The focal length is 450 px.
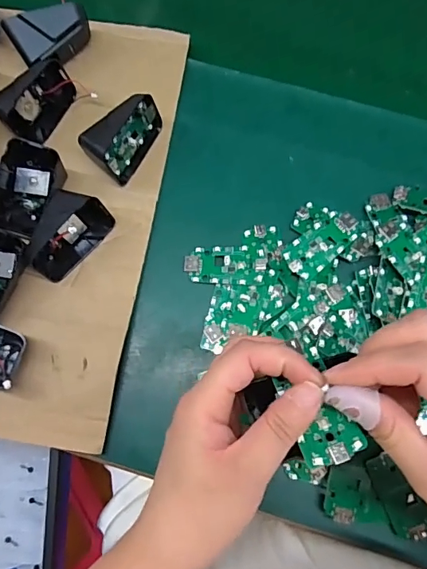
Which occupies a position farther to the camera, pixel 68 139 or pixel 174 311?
pixel 68 139

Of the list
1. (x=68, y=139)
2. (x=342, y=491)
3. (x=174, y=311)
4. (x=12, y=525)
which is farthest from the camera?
(x=12, y=525)

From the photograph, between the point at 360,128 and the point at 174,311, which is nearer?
the point at 174,311

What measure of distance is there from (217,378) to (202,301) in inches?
5.50

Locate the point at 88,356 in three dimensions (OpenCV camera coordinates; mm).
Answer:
(-94, 54, 337)

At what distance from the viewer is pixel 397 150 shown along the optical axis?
392 mm

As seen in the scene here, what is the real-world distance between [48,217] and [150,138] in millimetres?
113

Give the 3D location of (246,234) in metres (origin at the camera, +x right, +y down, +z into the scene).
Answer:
(0.027, -0.041, 0.370)

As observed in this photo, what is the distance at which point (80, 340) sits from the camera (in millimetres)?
341

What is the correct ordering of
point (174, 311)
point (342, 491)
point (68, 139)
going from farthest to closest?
point (68, 139) > point (174, 311) > point (342, 491)

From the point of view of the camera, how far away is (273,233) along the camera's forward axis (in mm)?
370

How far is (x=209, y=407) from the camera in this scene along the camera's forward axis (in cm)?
21.8

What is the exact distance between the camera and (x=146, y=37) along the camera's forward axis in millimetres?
410

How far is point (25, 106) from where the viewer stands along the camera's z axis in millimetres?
375

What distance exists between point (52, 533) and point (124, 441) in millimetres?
243

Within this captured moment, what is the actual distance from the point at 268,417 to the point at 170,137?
0.269 meters

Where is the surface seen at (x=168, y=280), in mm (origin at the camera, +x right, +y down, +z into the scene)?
(-36, -3, 362)

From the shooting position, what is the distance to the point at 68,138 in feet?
1.291

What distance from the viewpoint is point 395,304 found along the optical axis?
1.107 feet

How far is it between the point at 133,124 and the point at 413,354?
0.281 meters

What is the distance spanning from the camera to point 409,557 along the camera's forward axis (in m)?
0.311

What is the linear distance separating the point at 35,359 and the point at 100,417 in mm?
69
